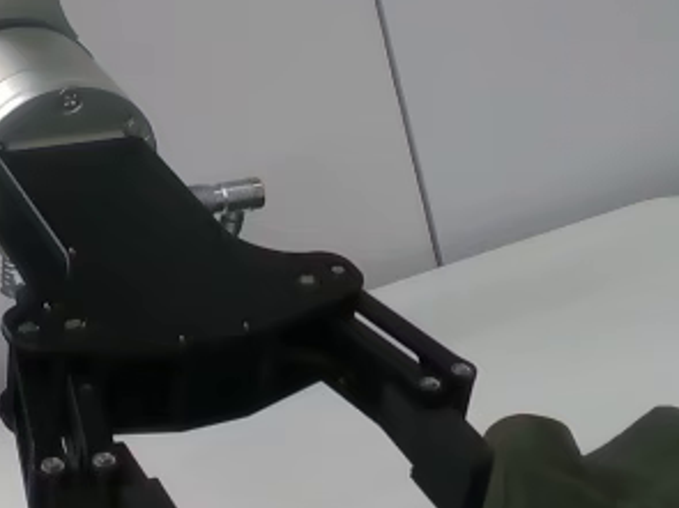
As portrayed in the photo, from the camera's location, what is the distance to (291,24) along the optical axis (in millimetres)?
819

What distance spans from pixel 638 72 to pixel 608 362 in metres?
0.262

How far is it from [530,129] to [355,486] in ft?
1.065

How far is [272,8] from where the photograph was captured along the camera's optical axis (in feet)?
2.667

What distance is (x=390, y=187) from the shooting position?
0.867 metres

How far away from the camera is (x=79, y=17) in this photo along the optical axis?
0.788 m

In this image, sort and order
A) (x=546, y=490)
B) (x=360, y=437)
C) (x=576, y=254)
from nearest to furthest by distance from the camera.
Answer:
1. (x=546, y=490)
2. (x=360, y=437)
3. (x=576, y=254)

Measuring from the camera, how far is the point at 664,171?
0.908 metres

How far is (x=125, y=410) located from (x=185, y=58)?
51.0cm

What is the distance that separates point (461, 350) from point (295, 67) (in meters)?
0.204

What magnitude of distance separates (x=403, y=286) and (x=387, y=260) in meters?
0.036

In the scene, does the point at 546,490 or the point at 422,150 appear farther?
the point at 422,150

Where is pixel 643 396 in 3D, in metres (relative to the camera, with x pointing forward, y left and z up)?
(0.647, -0.136, -0.064)

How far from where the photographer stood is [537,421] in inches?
24.16

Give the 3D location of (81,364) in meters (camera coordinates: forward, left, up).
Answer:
(0.315, 0.058, -0.025)

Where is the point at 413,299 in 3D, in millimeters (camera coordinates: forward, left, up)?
(827, -43, -27)

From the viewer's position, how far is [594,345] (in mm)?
708

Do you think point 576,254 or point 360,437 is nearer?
point 360,437

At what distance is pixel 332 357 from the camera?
34.4 centimetres

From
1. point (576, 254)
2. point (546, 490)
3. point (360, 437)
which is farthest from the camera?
point (576, 254)

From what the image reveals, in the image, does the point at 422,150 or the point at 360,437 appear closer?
the point at 360,437

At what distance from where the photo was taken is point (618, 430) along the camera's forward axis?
2.042 ft

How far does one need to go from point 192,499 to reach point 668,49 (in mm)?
429
